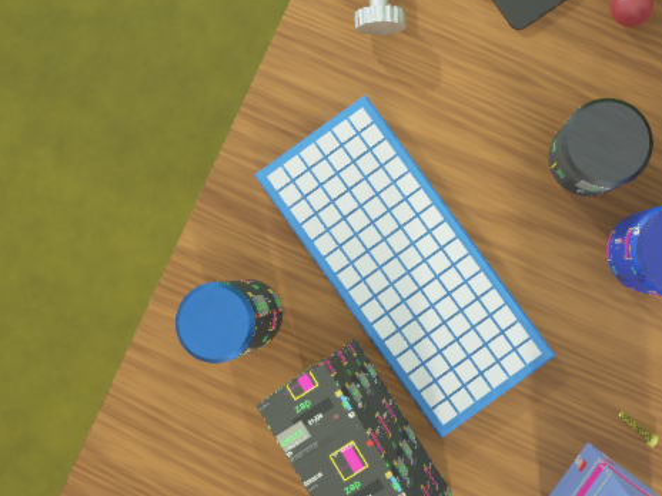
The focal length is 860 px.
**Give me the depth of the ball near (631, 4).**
Around 74.7 cm

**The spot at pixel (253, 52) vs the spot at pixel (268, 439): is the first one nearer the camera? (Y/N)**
N

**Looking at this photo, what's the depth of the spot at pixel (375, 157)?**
Around 80.2 cm

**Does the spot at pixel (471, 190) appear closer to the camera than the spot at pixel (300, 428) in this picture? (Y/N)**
N

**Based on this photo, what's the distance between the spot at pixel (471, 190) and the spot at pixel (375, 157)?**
Around 9.6 cm

